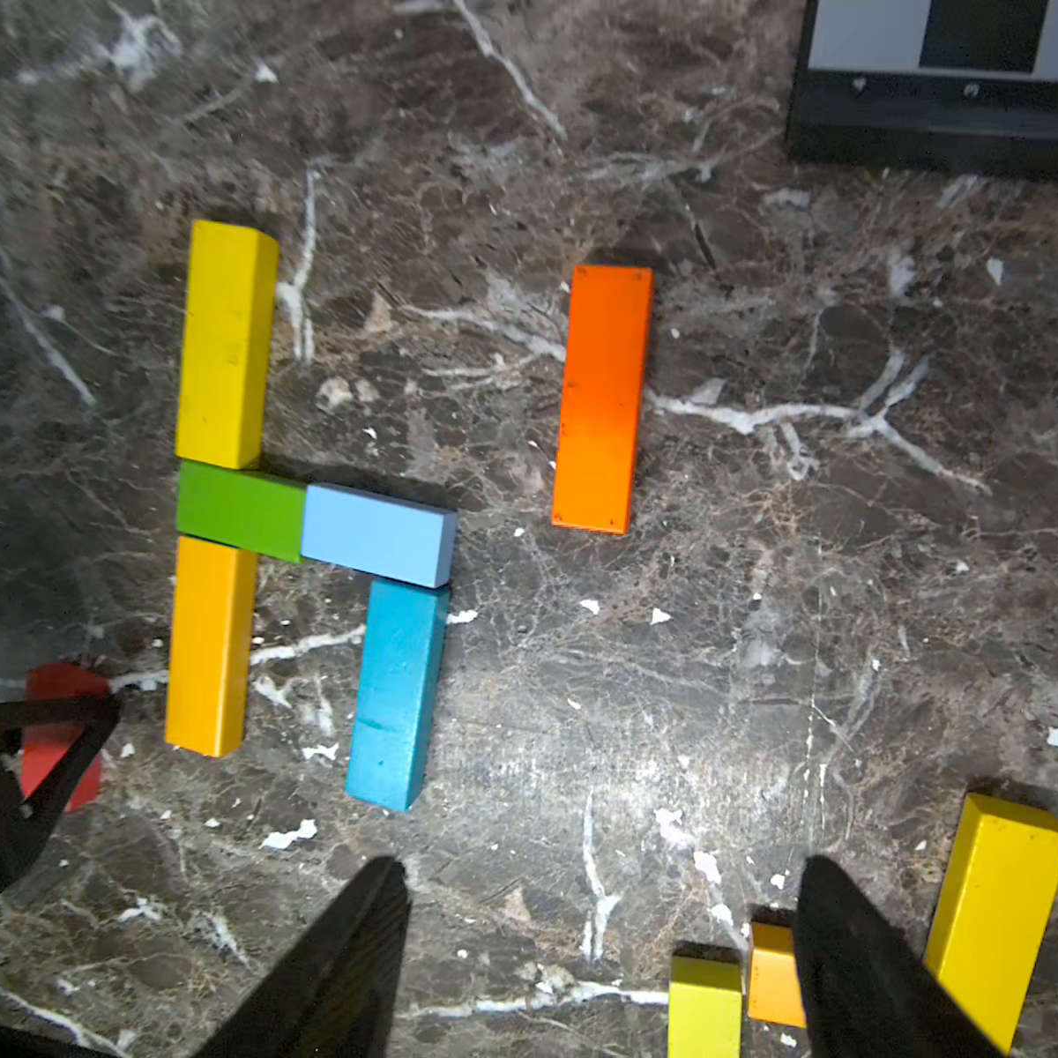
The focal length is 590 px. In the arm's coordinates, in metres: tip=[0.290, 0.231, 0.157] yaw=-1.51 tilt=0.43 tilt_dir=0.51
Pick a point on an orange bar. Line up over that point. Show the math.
Orange bar: at (600, 398)
Spot straight below the gripper: (668, 644)
Error right in the picture: about -0.026 m
Error up in the picture: about 0.089 m
Picture right, in the arm's axes = (cos(yaw), sin(yaw)) = (cos(-1.51), sin(-1.51)) = (0.061, -0.998)
Picture up, in the arm's axes = (-sin(yaw), cos(yaw)) = (0.998, 0.061)
Move = error right * picture right + error up * picture up = -0.026 * (0.061, -0.998) + 0.089 * (0.998, 0.061) = (0.087, 0.031) m
New position = tip + move = (0.290, 0.231) + (0.087, 0.031) = (0.377, 0.262) m
Length of the move = sqrt(0.087^2 + 0.031^2) = 0.092 m
Already lined up (within 0.02 m)? 0.092 >= 0.02, so no
